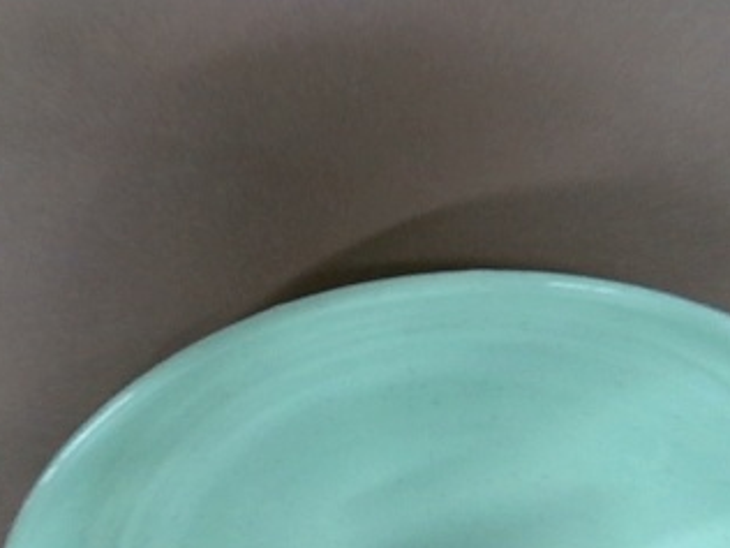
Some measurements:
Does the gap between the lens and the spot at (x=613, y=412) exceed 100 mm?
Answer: Yes.
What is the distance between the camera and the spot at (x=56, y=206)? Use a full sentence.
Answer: The spot at (x=56, y=206) sits 168 mm from the camera.
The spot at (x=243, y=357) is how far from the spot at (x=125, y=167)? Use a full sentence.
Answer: A straight line from the spot at (x=125, y=167) to the spot at (x=243, y=357) would be 40 mm long.
